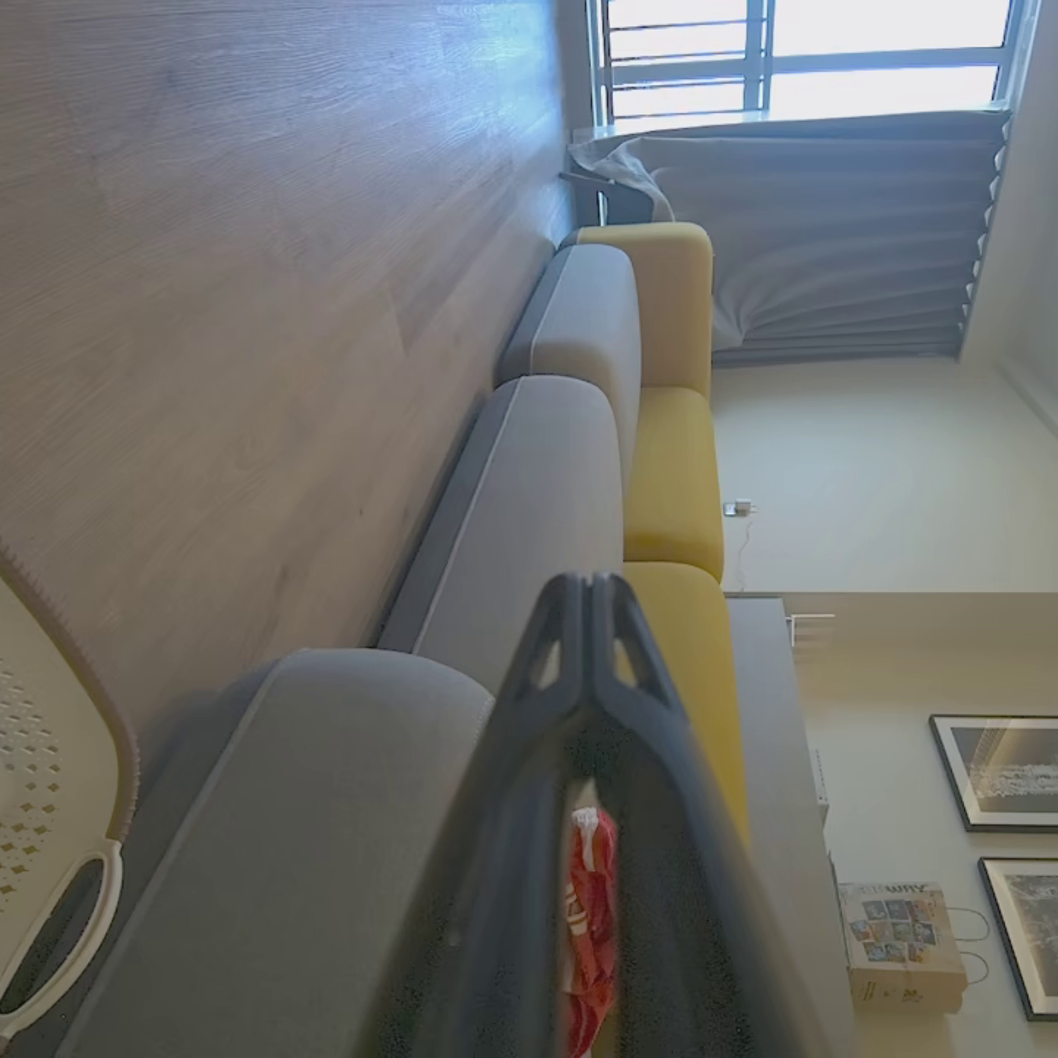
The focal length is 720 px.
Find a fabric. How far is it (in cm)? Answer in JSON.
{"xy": [838, 207], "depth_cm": 383.4}
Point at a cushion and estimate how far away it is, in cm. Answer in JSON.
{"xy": [681, 597], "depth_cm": 200.1}
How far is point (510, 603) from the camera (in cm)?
111.2
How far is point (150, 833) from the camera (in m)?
0.544
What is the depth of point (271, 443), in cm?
87.5
